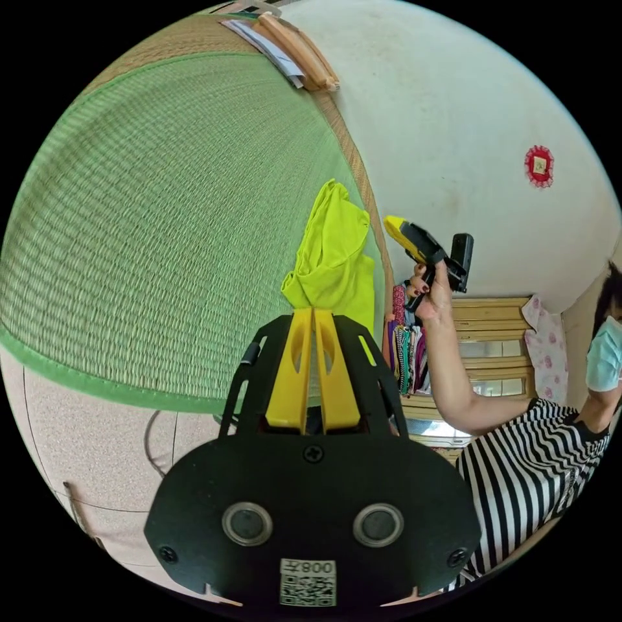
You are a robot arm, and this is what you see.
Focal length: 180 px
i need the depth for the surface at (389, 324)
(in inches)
41.9 in

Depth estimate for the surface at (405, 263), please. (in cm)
146.5 cm

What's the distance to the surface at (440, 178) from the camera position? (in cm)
69.3 cm

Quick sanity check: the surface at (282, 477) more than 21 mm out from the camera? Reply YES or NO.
YES

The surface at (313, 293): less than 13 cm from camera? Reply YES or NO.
NO

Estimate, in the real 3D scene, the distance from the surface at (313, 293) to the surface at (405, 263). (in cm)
149.2 cm

